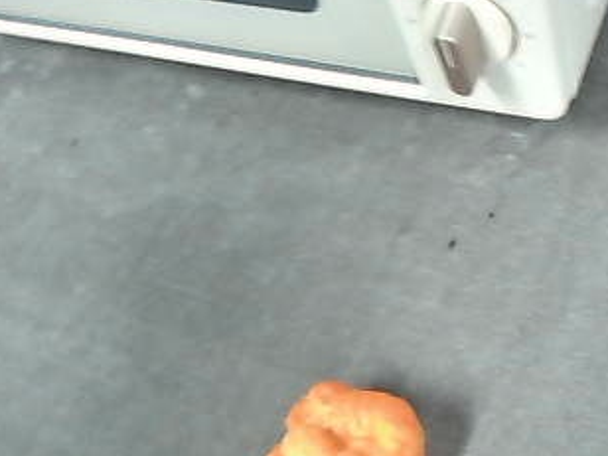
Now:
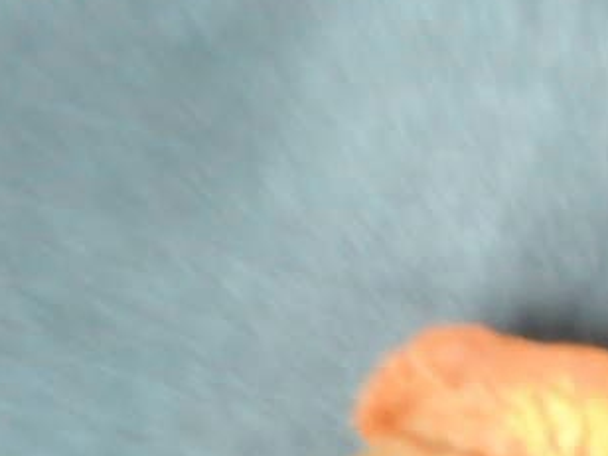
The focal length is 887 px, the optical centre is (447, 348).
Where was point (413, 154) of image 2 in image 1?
[332, 311]
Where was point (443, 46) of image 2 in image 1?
[351, 262]
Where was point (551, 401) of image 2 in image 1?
[359, 410]
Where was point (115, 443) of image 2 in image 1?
[178, 442]
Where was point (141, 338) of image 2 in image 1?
[195, 393]
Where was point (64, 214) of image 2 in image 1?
[163, 333]
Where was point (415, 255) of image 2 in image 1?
[328, 358]
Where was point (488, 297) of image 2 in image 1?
[360, 376]
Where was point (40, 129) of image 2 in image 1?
[155, 292]
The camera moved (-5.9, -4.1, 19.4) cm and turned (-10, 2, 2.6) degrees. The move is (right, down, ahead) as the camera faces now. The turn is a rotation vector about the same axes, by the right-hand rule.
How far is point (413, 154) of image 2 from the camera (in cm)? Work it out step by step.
Match in image 1: (332, 311)
Lens distortion: small
With the camera's turn undone = (332, 311) rotated by (10, -2, -2.6) degrees = (292, 159)
Shift in x = 292 − 413 = -121 px
Pixels from centre = 292 − 447 = -155 px
Depth = (focal length × move right − pixels from centre × move ahead) ÷ shift = (887 × (-5.9) − (-155) × 19.4) ÷ (-121) = (-5233.3 − (-3007)) ÷ (-121) = -2226.3 ÷ (-121) = 18.4 cm
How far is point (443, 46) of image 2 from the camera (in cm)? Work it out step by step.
Match in image 1: (351, 262)
Lens distortion: small
With the camera's turn undone = (351, 262) rotated by (10, -2, -2.6) degrees = (308, 106)
Shift in x = 308 − 443 = -135 px
Pixels from centre = 308 − 447 = -139 px
Depth = (focal length × move right − pixels from centre × move ahead) ÷ shift = (887 × (-5.9) − (-139) × 19.4) ÷ (-135) = (-5233.3 − (-2696.6)) ÷ (-135) = -2536.7 ÷ (-135) = 18.8 cm
